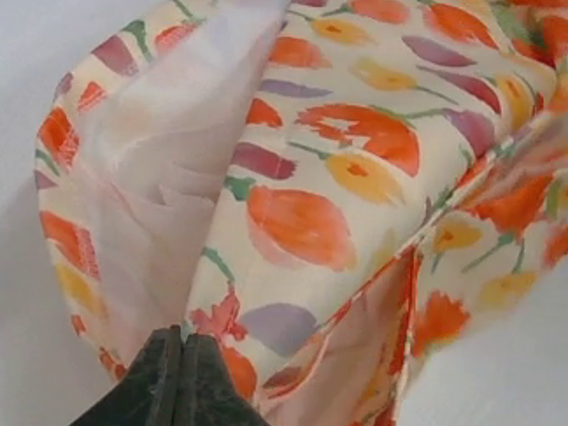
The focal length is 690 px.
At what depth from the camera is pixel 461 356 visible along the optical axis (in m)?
0.370

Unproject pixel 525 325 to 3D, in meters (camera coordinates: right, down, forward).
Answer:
(0.134, 0.063, 0.390)

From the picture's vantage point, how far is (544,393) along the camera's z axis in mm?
385

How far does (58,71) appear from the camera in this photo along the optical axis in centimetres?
31.8

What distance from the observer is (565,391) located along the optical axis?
1.283ft

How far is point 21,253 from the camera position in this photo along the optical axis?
11.68 inches

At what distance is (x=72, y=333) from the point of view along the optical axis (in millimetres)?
298

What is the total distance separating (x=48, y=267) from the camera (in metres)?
0.300

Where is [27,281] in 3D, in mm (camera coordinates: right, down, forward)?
(-116, 30, 295)

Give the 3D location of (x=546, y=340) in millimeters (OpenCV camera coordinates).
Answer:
(147, 72, 393)

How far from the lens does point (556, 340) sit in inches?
15.58

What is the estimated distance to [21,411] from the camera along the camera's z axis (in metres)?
0.283
